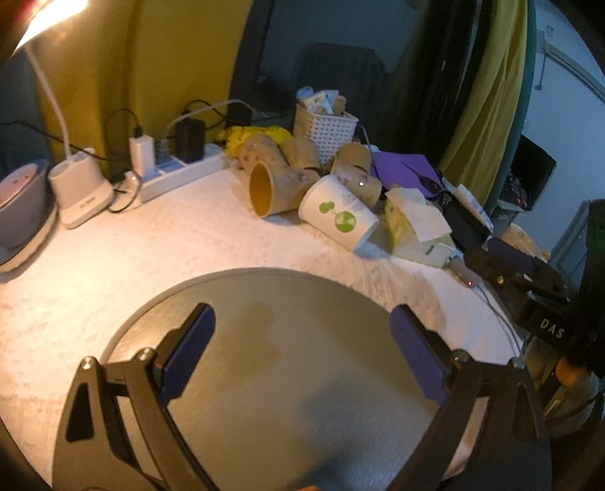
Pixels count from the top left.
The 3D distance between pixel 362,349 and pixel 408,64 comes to 1.081 m.
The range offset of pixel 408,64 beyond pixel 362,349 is 0.493 m.
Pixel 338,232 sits 0.266 m from the camera.
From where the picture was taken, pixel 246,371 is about 0.160 m away.
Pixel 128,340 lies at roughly 0.147 m from the camera.
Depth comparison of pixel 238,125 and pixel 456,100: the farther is pixel 456,100.
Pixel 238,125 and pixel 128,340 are 0.425 m apart.
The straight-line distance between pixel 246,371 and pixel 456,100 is 1.111 m.
